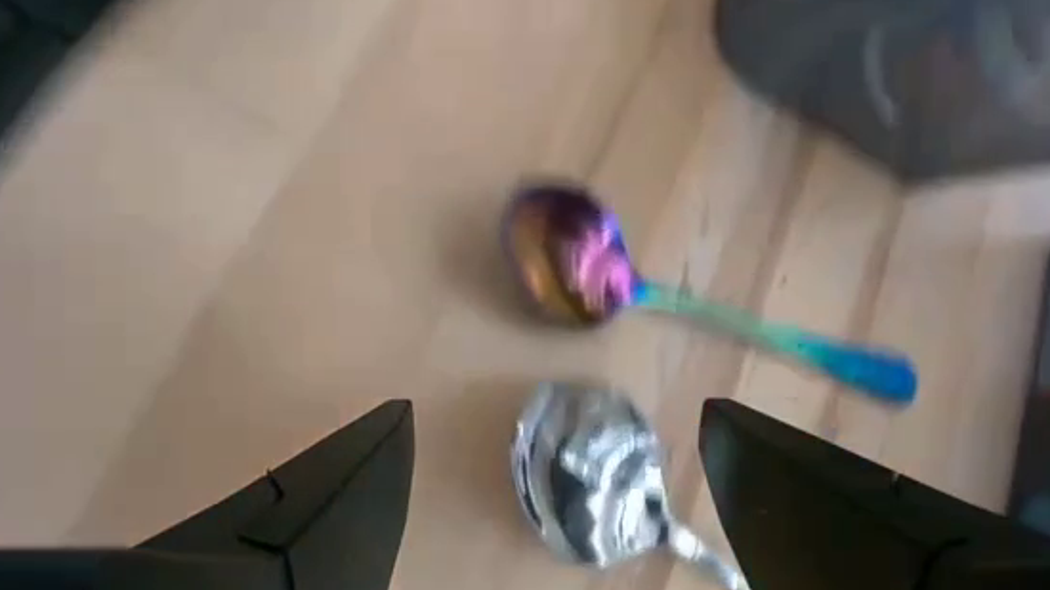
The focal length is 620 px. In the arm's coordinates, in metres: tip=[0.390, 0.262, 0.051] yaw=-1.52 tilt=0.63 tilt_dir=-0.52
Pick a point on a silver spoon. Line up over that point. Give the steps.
Silver spoon: at (588, 476)
Where the gripper would land: (467, 421)
Gap right in the picture ≈ 0.024 m
Gap up in the picture ≈ -0.013 m
Picture right, in the arm's axes = (cos(yaw), sin(yaw)) = (cos(-1.52), sin(-1.52)) = (0.051, -0.999)
Picture up, in the arm's axes = (-sin(yaw), cos(yaw)) = (0.999, 0.051)
Move = gap right * picture right + gap up * picture up = 0.024 * (0.051, -0.999) + (-0.013) * (0.999, 0.051) = (-0.012, -0.025) m
Goal = tip + move = (0.390, 0.262) + (-0.012, -0.025) = (0.378, 0.237) m
Distance to move = sqrt((-0.012)^2 + (-0.025)^2) = 0.028 m
Lined up to begin with (within 0.02 m)? 0.028 >= 0.02, so no
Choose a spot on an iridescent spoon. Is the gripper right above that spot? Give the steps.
Iridescent spoon: at (571, 273)
Where the gripper would land: (467, 421)
Gap right in the picture ≈ 0.020 m
Gap up in the picture ≈ 0.034 m
Picture right, in the arm's axes = (cos(yaw), sin(yaw)) = (cos(-1.52), sin(-1.52)) = (0.051, -0.999)
Picture up, in the arm's axes = (-sin(yaw), cos(yaw)) = (0.999, 0.051)
Move = gap right * picture right + gap up * picture up = 0.020 * (0.051, -0.999) + 0.034 * (0.999, 0.051) = (0.035, -0.018) m
Goal = tip + move = (0.390, 0.262) + (0.035, -0.018) = (0.425, 0.244) m
Distance to move = sqrt(0.035^2 + (-0.018)^2) = 0.039 m
Lined up (within 0.02 m)? 0.039 >= 0.02, so no
